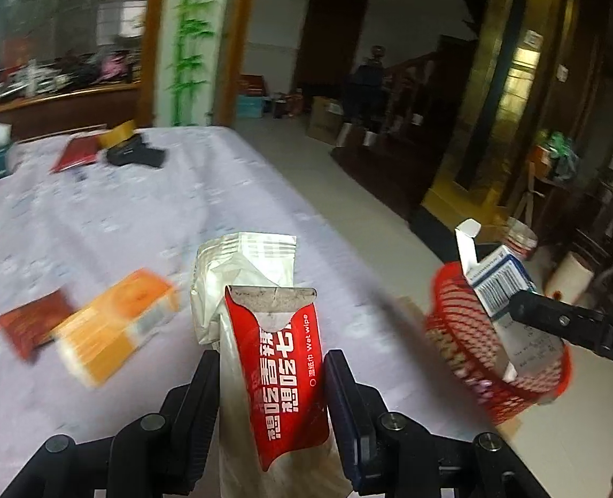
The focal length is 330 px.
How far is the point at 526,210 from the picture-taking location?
180.6 cm

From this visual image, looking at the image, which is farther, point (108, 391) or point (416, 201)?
point (416, 201)

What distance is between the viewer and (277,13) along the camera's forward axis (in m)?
3.627

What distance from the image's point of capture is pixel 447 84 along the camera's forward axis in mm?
2893

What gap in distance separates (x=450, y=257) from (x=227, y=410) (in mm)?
2097

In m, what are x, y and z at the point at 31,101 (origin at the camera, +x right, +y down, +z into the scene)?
(-0.701, -0.414, 0.572)

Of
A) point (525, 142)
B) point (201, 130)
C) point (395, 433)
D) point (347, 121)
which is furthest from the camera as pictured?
point (347, 121)

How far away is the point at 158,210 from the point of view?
386mm

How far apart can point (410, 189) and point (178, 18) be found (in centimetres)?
199.0

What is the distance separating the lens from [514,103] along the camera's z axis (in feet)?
4.664

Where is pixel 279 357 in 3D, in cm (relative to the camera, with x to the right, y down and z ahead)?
(-0.8, 3.6, 10.4)

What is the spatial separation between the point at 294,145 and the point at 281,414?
3.390 m

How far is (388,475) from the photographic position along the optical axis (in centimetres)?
6.2

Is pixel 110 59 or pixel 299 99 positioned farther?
pixel 299 99

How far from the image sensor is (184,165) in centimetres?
51.2

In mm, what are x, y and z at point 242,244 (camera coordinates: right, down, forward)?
(-28, -2, 144)

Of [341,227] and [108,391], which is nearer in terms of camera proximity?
[108,391]

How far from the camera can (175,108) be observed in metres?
0.971

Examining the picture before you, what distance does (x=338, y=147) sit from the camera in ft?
10.976

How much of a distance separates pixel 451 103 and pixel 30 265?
3.456 m

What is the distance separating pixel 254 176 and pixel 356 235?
5.121ft

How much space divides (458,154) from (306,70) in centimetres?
328.7

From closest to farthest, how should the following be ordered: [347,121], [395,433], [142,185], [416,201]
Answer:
1. [395,433]
2. [142,185]
3. [416,201]
4. [347,121]
